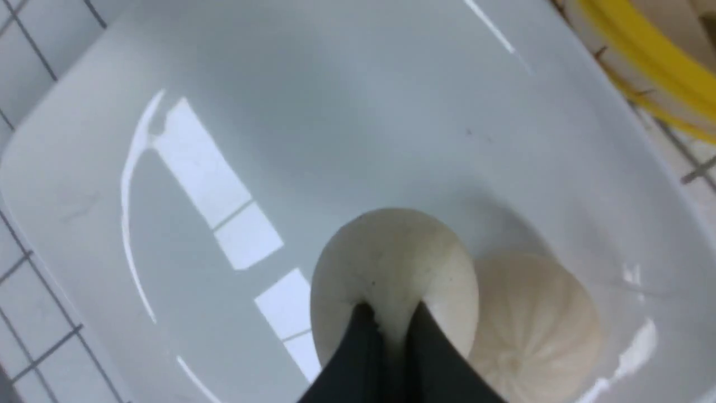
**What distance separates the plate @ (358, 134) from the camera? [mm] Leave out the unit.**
202

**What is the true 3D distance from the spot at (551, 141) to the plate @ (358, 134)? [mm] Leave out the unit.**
72

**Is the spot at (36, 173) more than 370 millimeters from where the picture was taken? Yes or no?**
No

